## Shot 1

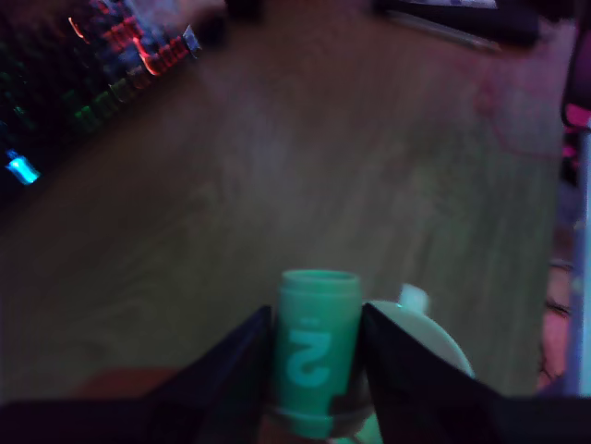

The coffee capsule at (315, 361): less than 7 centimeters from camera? no
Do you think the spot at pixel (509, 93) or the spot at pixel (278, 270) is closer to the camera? the spot at pixel (278, 270)
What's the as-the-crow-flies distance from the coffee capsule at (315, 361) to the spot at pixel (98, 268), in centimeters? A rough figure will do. roughly 25 centimeters
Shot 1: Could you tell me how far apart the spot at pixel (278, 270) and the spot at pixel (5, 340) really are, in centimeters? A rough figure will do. roughly 19 centimeters
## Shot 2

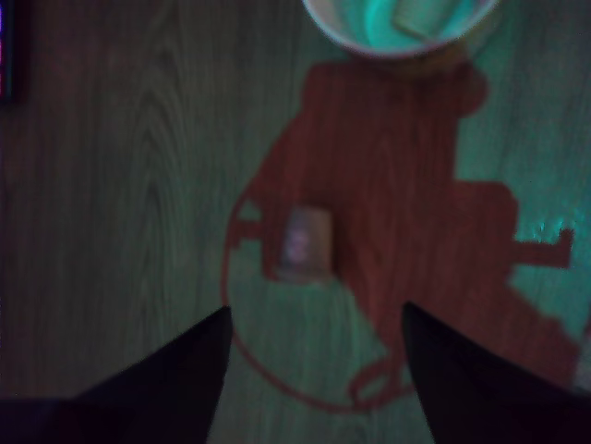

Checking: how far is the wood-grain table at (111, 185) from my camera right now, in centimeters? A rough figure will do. roughly 33 centimeters
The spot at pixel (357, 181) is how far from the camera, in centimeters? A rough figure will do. roughly 25 centimeters
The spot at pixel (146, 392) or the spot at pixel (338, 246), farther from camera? the spot at pixel (338, 246)
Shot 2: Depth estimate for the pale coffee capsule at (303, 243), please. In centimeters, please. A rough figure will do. roughly 24 centimeters
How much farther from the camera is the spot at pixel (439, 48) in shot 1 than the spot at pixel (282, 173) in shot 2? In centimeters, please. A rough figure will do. 25 centimeters
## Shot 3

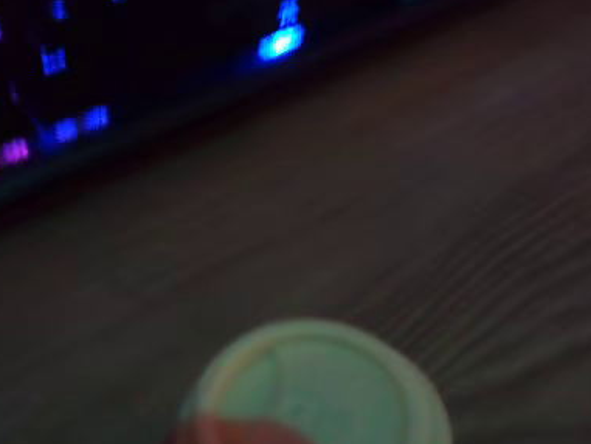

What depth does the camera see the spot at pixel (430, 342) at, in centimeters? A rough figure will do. roughly 19 centimeters
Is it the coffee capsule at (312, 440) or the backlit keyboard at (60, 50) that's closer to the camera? the coffee capsule
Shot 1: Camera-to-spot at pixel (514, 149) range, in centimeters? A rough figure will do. roughly 42 centimeters
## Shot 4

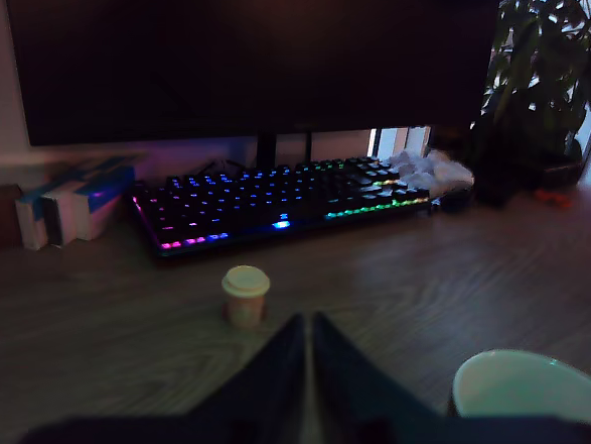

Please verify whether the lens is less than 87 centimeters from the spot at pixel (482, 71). yes
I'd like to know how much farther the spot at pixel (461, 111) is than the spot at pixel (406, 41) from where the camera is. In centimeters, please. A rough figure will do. roughly 8 centimeters
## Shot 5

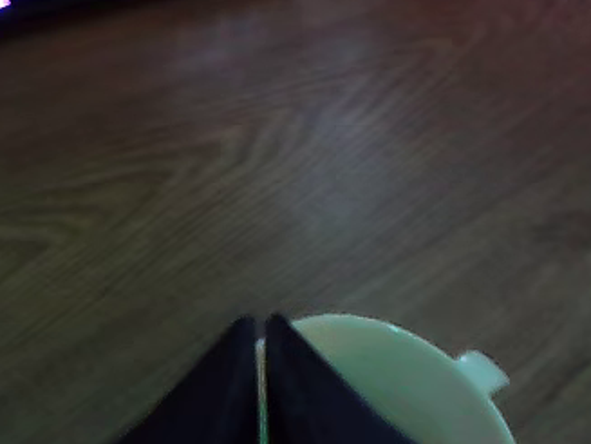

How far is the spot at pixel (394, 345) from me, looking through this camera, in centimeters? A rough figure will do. roughly 25 centimeters
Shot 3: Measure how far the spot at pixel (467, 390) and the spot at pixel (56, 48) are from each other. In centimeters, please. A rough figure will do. roughly 14 centimeters
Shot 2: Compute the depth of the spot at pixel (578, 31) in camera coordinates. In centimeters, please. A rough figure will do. roughly 19 centimeters
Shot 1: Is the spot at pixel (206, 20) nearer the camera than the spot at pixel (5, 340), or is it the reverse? the spot at pixel (5, 340)
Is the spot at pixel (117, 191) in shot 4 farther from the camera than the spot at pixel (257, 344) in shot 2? yes
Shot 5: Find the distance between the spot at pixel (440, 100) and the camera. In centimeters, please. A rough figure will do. roughly 48 centimeters
